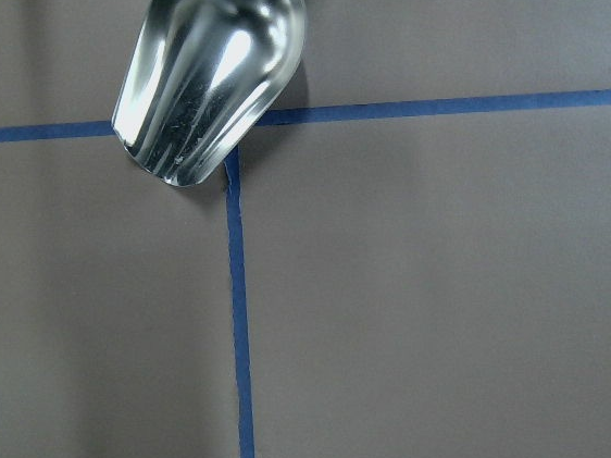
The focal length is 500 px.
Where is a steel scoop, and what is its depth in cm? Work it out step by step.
Location: (215, 56)
Edges: (132, 55), (273, 101)
Size in pixels = sqrt((273 - 132)^2 + (101 - 55)^2) = 148 px
Actual size: about 9.2 cm
Depth = focal length * actual size / size in pixels = 500 * 9.2 / 148 = 31.1 cm
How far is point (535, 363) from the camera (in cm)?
34.0
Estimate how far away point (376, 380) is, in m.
0.343
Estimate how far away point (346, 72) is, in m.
0.339
